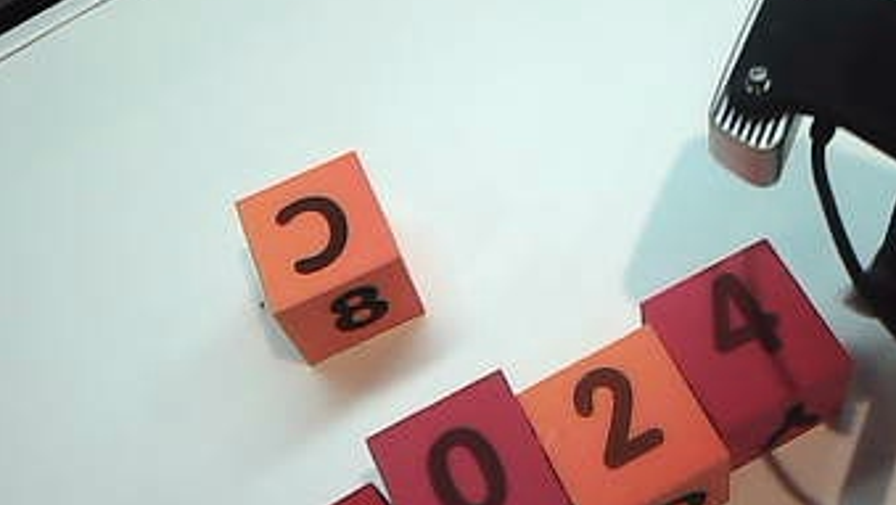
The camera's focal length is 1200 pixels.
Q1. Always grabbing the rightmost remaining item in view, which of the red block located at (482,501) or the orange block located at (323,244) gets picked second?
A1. the orange block

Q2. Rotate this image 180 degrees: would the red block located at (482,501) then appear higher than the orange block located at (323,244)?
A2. yes

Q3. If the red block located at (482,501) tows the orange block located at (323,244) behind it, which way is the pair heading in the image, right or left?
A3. right

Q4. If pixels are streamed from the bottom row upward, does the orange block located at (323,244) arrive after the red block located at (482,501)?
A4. yes

